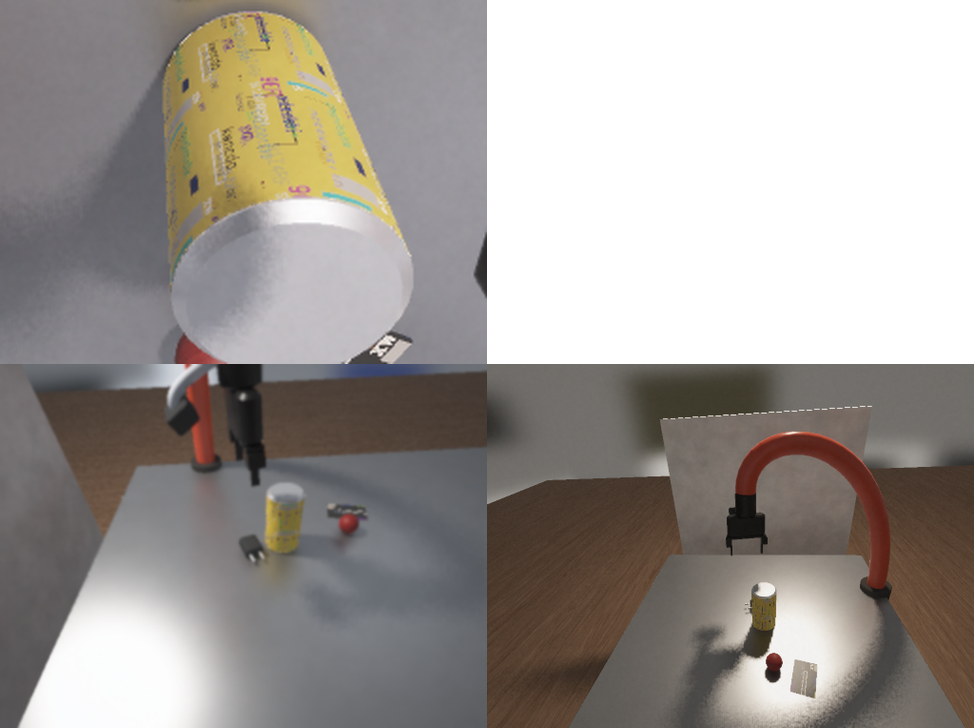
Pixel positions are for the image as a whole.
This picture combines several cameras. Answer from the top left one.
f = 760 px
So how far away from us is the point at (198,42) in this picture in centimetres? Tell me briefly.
Estimated at 27.7 cm.
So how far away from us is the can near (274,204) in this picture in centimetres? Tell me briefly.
Estimated at 19.4 cm.
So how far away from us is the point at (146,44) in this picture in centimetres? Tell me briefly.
Estimated at 29.2 cm.
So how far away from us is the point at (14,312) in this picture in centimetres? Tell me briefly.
Estimated at 37.2 cm.
